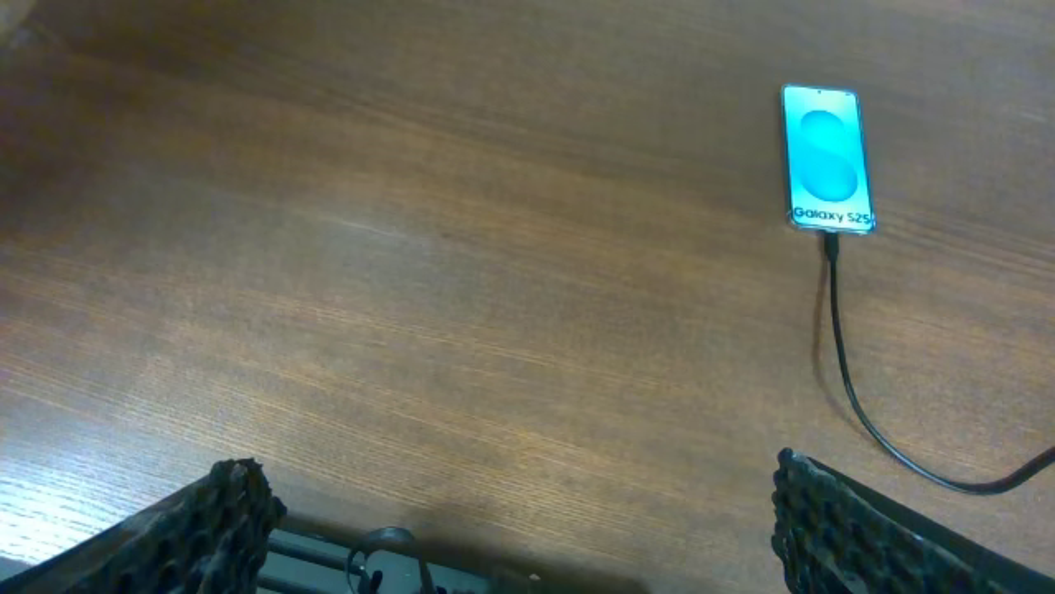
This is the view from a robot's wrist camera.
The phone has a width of 7.0 cm.
